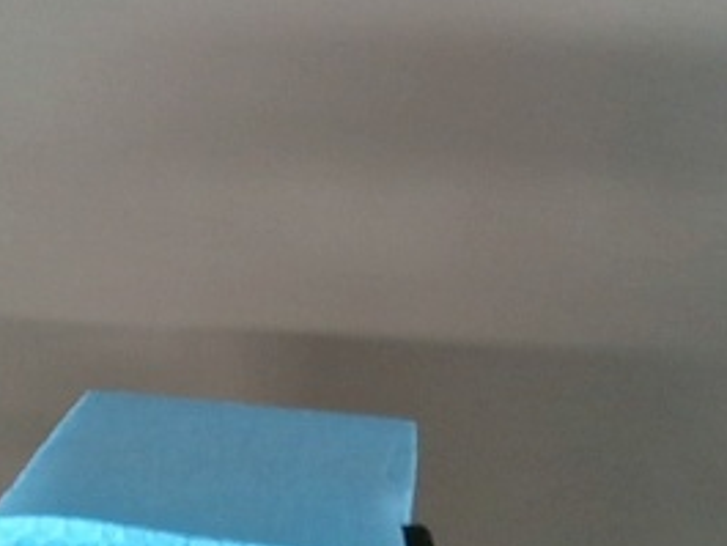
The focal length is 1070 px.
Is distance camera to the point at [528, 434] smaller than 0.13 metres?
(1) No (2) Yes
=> (1)
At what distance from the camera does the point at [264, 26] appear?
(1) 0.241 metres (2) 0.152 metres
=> (1)
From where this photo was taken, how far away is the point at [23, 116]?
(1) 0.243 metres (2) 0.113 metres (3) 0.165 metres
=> (1)
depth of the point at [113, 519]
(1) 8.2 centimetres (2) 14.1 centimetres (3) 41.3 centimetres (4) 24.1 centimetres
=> (2)
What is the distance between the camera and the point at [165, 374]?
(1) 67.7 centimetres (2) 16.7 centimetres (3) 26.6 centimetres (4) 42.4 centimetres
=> (3)
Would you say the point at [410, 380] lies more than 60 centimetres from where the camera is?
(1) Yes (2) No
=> (2)
